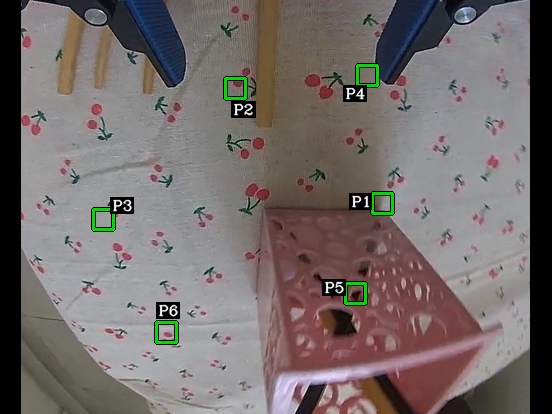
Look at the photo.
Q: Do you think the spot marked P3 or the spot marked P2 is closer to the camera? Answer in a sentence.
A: Between the spot marked P3 and the spot marked P2, the one that comes first in depth is the spot marked P2.
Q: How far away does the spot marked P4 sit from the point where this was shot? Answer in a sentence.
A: The spot marked P4 has a depth from the camera of 13.7cm.
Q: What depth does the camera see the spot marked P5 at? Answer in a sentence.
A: The depth of the spot marked P5 is 11.1cm.
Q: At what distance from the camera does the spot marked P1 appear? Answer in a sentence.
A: From the viewpoint of this photo, the spot marked P1 is 17.1cm away.
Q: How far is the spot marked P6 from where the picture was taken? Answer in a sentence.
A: The spot marked P6 lies at roughly 20.0cm from the camera.
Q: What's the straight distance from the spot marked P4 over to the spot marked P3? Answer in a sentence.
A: Going straight from the spot marked P4 to the spot marked P3 covers 15.6cm.
